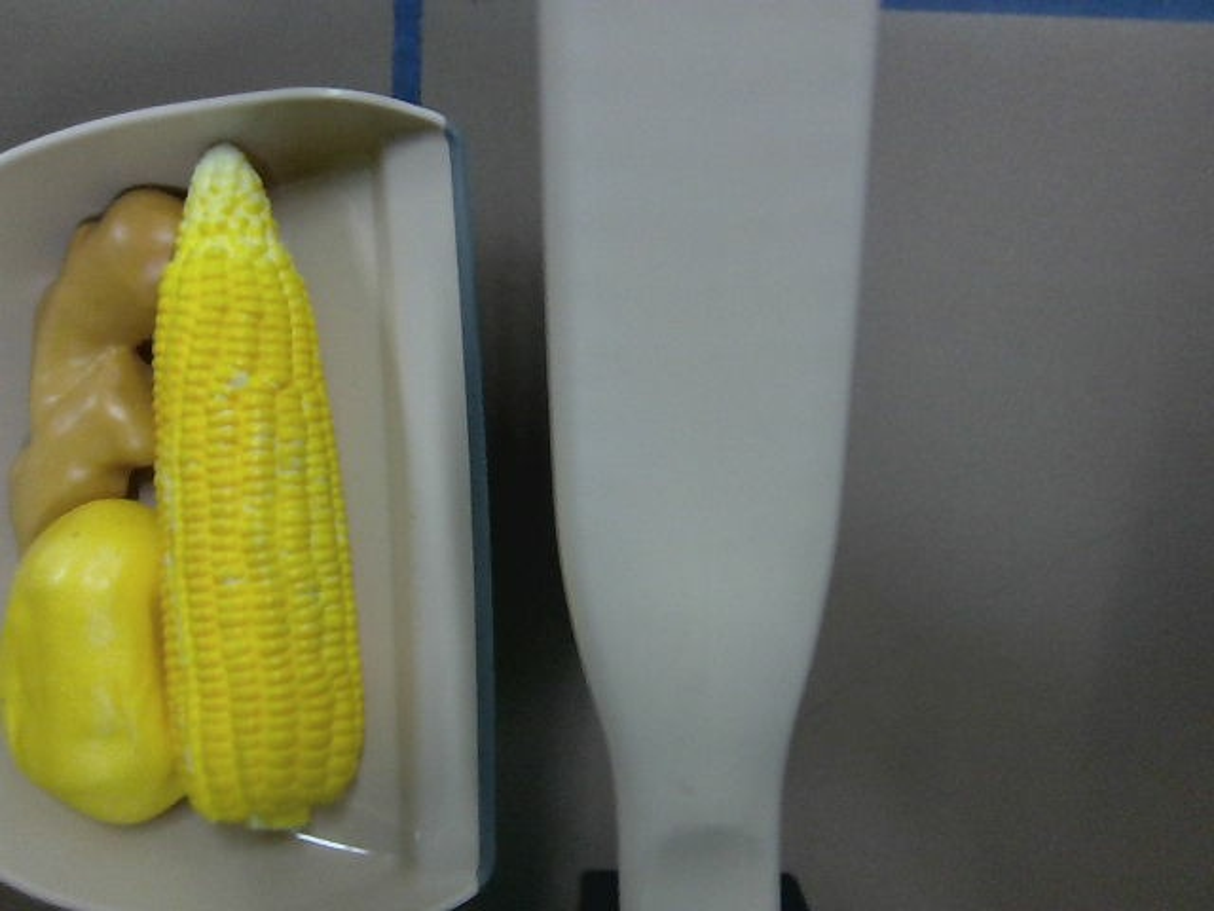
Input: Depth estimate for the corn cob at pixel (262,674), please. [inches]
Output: 9.4 inches
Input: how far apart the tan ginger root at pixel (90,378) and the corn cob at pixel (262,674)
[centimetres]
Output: 10.4 centimetres
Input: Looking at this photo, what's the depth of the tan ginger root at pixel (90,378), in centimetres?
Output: 26.1 centimetres
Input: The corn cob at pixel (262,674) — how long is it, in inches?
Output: 7.6 inches
